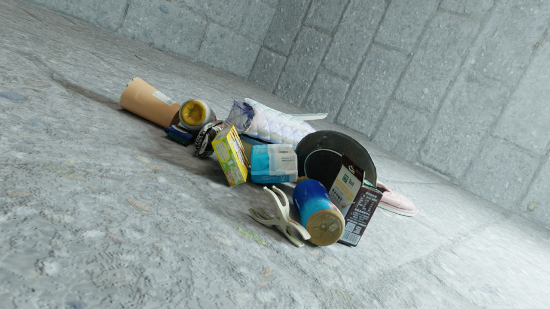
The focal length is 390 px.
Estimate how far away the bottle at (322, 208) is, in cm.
68.5
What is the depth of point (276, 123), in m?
0.868
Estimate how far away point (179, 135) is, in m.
0.808
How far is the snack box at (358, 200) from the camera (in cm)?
68.8
